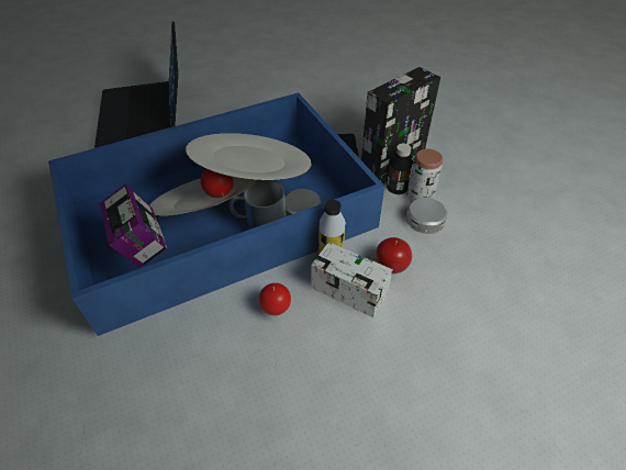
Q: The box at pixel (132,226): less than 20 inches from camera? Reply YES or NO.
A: NO
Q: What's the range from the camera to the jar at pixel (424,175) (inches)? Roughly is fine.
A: 39 inches
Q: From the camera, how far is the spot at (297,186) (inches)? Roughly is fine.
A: 43 inches
